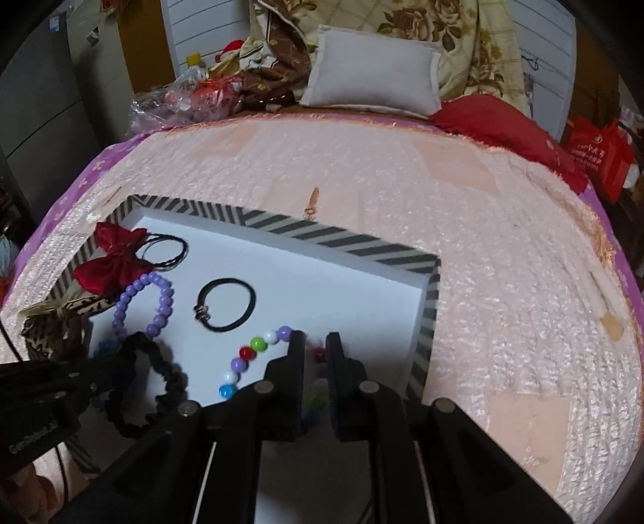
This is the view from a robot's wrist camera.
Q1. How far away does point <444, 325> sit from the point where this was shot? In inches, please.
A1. 5.9

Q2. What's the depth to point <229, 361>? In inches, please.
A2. 5.7

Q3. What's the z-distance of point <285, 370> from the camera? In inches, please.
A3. 3.4

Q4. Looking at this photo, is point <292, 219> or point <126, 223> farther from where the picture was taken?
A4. point <126, 223>

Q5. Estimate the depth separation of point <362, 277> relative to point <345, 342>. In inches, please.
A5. 1.0

